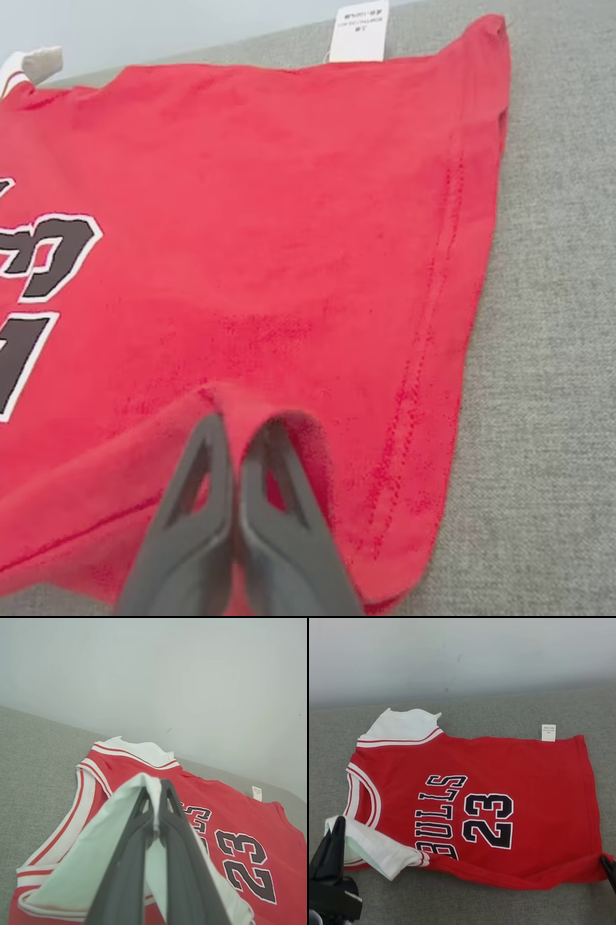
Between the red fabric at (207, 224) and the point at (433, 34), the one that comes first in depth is the red fabric at (207, 224).
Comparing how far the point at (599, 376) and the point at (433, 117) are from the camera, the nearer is the point at (599, 376).
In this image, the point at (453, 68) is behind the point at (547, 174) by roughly 5.5 centimetres.
